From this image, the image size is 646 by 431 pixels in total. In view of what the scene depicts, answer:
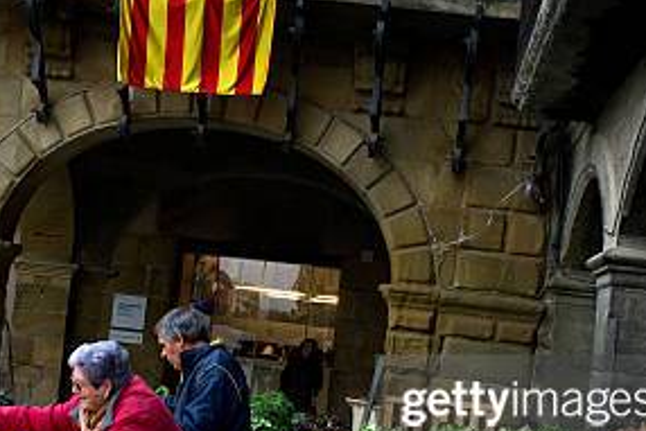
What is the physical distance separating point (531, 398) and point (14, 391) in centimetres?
684

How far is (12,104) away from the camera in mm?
12356

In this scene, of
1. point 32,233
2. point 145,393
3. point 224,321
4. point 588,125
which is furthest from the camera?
point 224,321

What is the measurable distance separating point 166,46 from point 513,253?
3640 millimetres

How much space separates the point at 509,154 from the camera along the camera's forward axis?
12168mm

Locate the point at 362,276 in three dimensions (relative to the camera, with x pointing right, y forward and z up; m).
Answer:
(0.53, 17.85, -0.83)

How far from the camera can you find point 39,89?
12.1m

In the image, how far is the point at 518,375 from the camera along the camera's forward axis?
470 inches

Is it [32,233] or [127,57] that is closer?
[127,57]

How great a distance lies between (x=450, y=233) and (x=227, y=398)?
629 cm

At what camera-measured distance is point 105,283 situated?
17.0 meters

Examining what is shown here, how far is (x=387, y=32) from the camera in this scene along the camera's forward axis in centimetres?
1184

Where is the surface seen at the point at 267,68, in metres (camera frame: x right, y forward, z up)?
(-0.48, 11.51, 1.27)

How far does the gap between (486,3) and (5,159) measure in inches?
182

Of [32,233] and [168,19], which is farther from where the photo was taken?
[32,233]

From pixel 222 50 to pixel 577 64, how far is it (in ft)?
11.4

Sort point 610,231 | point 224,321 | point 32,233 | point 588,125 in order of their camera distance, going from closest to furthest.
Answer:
point 610,231 < point 588,125 < point 32,233 < point 224,321

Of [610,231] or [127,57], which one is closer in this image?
[610,231]

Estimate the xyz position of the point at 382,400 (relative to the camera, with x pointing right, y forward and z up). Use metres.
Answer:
(0.52, 11.56, -1.63)

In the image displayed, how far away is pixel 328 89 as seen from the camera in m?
12.3

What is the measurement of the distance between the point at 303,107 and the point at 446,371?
9.05ft

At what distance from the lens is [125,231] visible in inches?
678

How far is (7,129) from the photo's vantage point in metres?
12.3
